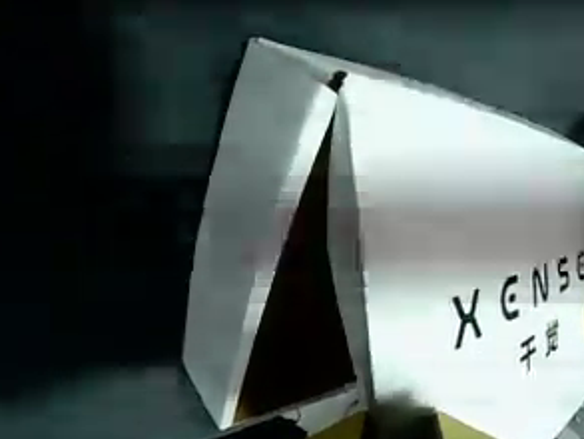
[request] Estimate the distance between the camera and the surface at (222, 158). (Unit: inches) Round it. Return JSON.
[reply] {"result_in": 5}
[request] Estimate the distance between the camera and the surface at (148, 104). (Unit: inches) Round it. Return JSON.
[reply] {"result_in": 5}
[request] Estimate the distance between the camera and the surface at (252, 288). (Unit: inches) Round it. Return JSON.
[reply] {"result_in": 5}
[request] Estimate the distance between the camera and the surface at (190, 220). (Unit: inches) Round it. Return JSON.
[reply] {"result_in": 6}
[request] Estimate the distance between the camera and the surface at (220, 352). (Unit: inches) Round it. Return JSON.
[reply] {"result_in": 6}
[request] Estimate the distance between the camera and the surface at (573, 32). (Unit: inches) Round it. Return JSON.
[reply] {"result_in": 7}
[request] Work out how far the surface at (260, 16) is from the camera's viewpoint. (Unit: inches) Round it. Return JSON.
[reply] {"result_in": 5}
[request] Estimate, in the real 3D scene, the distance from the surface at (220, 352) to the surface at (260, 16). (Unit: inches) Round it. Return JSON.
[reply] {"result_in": 4}
